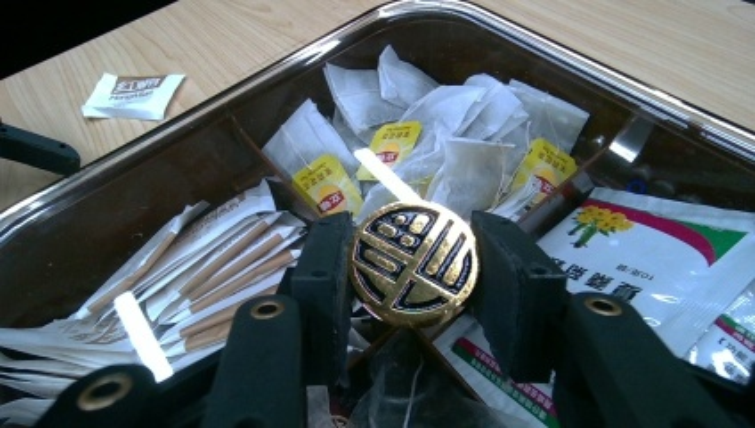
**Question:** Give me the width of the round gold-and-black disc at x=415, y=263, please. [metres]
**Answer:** 0.027 m, roughly.

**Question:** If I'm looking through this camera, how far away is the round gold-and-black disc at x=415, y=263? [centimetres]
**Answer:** Around 8.2 cm.

